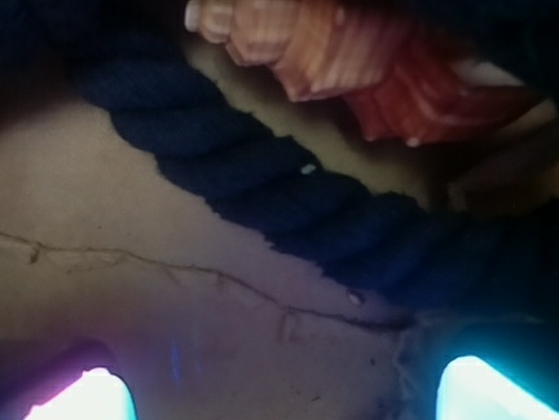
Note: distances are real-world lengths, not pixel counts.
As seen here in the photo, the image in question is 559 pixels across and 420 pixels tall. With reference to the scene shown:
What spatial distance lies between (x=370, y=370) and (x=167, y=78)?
2.62 inches

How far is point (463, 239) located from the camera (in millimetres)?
62

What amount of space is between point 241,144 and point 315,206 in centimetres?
1.4

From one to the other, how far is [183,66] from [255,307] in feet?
0.148

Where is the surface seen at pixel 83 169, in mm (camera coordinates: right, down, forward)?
(-34, -7, 74)

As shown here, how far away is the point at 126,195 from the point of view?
75 millimetres

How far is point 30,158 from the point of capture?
0.237ft

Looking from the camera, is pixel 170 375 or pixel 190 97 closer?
pixel 190 97

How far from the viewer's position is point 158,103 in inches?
2.38

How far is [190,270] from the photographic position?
0.079m

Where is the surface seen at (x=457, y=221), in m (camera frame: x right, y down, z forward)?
(0.027, 0.002, 0.065)

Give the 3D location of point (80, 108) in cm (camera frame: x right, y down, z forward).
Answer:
(-3.4, -1.7, 7.1)

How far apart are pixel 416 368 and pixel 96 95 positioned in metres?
0.073

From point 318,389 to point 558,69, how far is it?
73 mm

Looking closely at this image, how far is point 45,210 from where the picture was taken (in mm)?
74

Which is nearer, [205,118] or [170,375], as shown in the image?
[205,118]

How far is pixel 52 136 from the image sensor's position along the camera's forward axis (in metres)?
0.072

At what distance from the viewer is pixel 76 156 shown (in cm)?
7.3

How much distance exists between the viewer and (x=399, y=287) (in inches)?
2.58

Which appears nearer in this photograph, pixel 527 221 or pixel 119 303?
pixel 527 221
